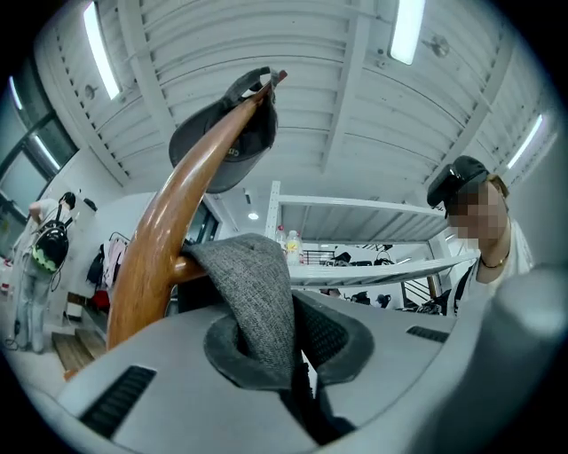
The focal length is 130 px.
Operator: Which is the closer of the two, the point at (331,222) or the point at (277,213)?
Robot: The point at (277,213)
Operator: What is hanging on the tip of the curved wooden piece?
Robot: A dark cap is hanging on its tip.
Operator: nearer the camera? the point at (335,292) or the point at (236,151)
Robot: The point at (236,151)
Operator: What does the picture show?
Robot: A wide-angle view of a bright room with a cap hanging on a curved wooden hook, grey fabric held in front, metal shelves and people in the background.
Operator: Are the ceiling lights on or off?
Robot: On
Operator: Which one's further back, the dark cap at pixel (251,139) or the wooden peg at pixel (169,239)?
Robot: The dark cap
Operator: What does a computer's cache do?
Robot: It keeps frequently used data close at hand so it can be accessed faster.
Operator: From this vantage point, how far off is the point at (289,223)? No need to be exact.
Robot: 1063mm
